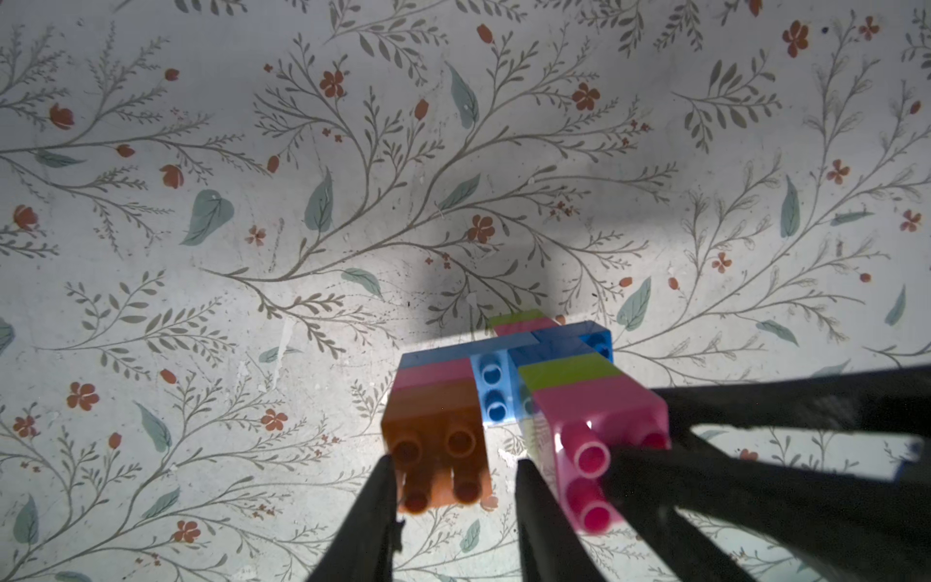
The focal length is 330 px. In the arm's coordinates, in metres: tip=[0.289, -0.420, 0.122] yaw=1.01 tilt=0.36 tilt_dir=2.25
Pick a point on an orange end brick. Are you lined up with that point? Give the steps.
Orange end brick: pixel (438, 418)
Going straight down, the gripper lands at: (464, 466)
Gap right in the image ≈ -0.008 m
Gap up in the image ≈ 0.014 m
Image right, in the arm's axes = (cos(yaw), sin(yaw)) = (cos(1.01), sin(1.01)) = (0.532, 0.847)
Image up, in the arm's axes = (-sin(yaw), cos(yaw)) = (-0.847, 0.532)
Move = gap right × image right + gap up × image up = -0.008 × (0.532, 0.847) + 0.014 × (-0.847, 0.532) = (-0.016, 0.001) m
Target = tip + move = (0.289, -0.420) + (-0.016, 0.001) = (0.273, -0.419) m
Length of the move = √((-0.016)² + 0.001²) = 0.016 m
Lined up (within 0.02 m)? 0.016 < 0.02, so yes
